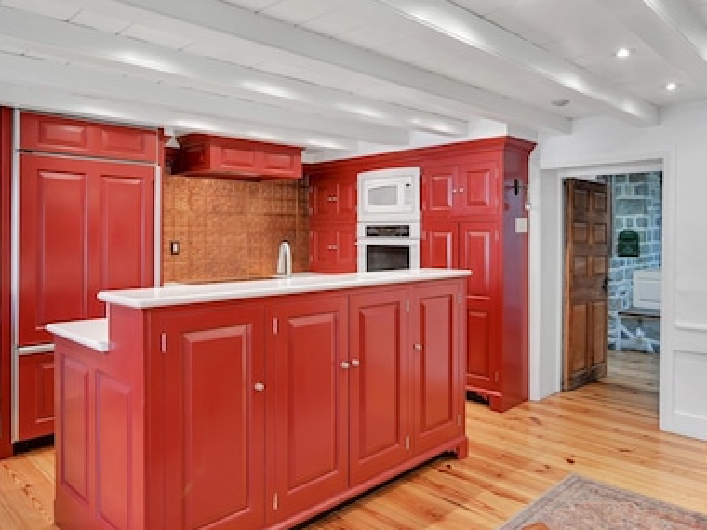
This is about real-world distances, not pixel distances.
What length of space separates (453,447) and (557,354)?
74.7 inches

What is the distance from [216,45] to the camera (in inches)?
104

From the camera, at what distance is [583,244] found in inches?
209

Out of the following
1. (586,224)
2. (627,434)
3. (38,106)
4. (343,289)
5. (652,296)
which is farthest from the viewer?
(652,296)

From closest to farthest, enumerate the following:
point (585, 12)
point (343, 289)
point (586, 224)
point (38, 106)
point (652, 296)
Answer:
point (585, 12)
point (343, 289)
point (38, 106)
point (586, 224)
point (652, 296)

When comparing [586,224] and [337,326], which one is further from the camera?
[586,224]

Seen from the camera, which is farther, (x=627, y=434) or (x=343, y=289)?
(x=627, y=434)

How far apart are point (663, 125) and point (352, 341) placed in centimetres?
294

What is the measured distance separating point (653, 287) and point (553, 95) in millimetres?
4077

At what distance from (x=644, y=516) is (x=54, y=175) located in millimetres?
3983

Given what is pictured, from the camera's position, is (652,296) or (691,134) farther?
(652,296)

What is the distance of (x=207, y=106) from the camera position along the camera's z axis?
369 centimetres

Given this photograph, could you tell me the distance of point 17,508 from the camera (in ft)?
9.81

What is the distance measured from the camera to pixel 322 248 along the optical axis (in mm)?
6050

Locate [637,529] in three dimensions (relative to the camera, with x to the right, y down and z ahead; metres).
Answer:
(1.38, 1.27, 2.83)

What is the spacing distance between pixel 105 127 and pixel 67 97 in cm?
38

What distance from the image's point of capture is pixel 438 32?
2.15 meters

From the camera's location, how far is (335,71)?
117 inches

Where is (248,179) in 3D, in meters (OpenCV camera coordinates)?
(-1.04, -0.86, 5.58)

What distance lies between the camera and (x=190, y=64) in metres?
2.84

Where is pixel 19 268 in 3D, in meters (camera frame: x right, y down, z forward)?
(-2.12, 0.02, 3.61)

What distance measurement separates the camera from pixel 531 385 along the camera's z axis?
495 cm

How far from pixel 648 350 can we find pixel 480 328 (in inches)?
123
